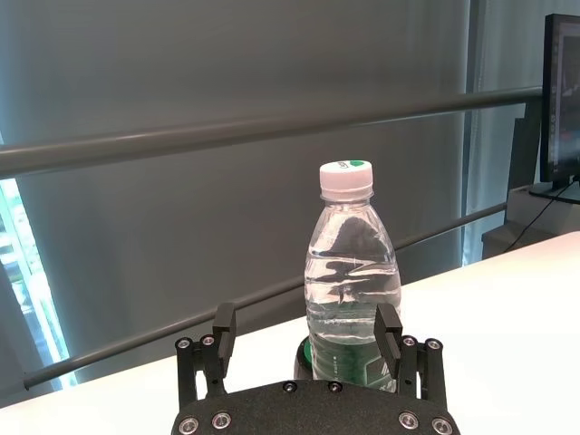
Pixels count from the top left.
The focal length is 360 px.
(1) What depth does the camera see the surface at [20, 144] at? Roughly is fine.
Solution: 19 in
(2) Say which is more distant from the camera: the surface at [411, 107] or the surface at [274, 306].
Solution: The surface at [274, 306]
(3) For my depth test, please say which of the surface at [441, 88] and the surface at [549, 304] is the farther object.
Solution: The surface at [441, 88]
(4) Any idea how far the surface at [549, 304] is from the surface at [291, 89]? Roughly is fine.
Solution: 28 in
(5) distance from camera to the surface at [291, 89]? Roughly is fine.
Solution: 36 in
